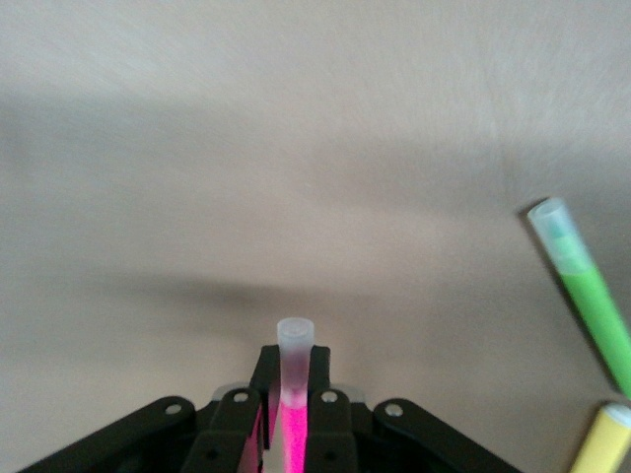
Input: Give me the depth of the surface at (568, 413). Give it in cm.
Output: About 22.0 centimetres.
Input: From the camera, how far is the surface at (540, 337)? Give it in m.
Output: 0.204 metres.
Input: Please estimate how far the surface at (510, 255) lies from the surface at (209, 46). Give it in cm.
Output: Looks like 17.1 centimetres.
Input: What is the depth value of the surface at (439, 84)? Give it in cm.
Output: The surface at (439, 84) sits about 16.5 centimetres away.
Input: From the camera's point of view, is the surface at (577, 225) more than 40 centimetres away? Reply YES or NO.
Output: NO
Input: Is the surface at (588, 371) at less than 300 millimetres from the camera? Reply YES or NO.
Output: YES
